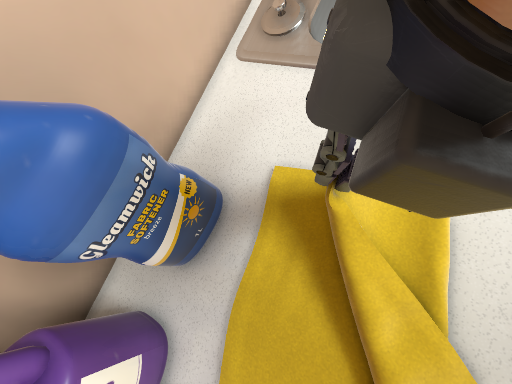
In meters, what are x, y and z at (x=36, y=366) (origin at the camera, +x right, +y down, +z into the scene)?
(-0.156, 0.124, 0.171)

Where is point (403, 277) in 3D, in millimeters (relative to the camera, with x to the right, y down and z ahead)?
(130, 75, 213)

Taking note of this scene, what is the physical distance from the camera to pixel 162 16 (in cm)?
28.5

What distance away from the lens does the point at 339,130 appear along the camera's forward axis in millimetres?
88

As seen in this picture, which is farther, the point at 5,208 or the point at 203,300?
the point at 203,300

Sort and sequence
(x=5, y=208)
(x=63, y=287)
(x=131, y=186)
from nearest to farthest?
(x=5, y=208) < (x=131, y=186) < (x=63, y=287)

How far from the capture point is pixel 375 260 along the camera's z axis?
19.3cm

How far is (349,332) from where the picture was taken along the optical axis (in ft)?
0.718

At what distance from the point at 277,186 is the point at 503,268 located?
0.689 ft

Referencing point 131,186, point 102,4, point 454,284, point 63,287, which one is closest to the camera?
point 131,186

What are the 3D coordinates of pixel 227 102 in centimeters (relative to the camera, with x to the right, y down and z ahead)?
(-4.2, -13.2, 35.5)

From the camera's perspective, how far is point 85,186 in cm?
14.9

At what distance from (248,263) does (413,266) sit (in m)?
0.157

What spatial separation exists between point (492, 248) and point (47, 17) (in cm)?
42.3

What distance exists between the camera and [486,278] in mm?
202

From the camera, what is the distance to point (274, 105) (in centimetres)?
32.6

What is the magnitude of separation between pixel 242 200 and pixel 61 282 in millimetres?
231

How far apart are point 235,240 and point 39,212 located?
184 millimetres

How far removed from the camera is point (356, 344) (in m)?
0.214

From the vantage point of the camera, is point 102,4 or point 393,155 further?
point 102,4

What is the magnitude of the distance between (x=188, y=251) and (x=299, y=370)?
15.9 centimetres

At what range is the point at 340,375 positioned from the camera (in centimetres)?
21.2

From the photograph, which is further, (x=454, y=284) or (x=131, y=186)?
(x=454, y=284)
